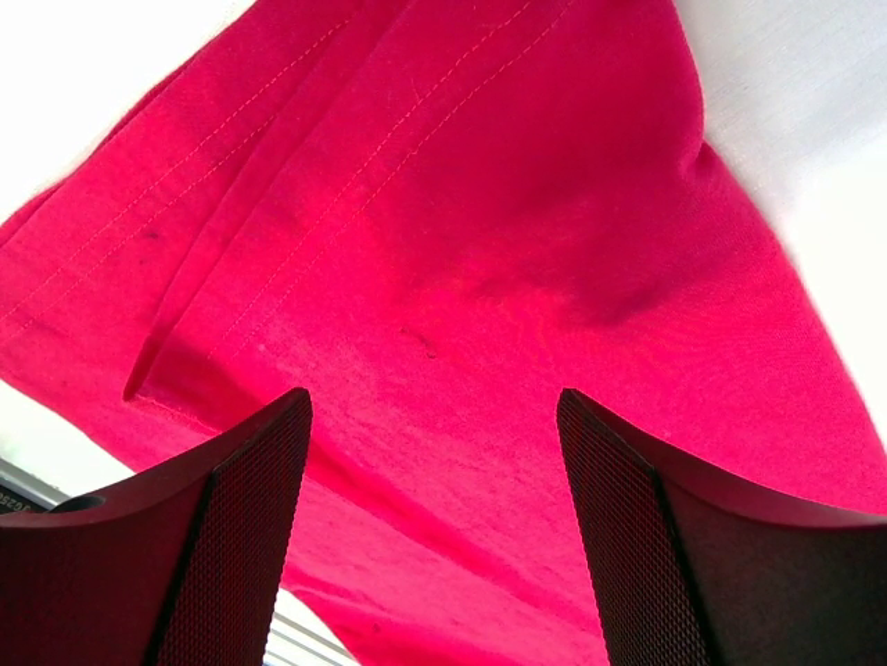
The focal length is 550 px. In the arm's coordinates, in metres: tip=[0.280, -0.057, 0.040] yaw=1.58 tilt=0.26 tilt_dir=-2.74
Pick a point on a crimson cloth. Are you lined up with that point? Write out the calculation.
Crimson cloth: at (430, 214)
Where the gripper would land: (441, 344)
Offset right in the image: about -0.004 m
Offset up in the image: about 0.044 m
Image right, in the arm's axes = (cos(yaw), sin(yaw)) = (cos(1.58), sin(1.58)) = (-0.009, 1.000)
Image up, in the arm's axes = (-sin(yaw), cos(yaw)) = (-1.000, -0.009)
Move = offset right * image right + offset up * image up = -0.004 * (-0.009, 1.000) + 0.044 * (-1.000, -0.009) = (-0.044, -0.004) m
Goal = tip + move = (0.280, -0.057) + (-0.044, -0.004) = (0.236, -0.061) m
Length of the move = sqrt((-0.044)^2 + (-0.004)^2) = 0.044 m
Lined up (within 0.02 m)? 0.044 >= 0.02, so no
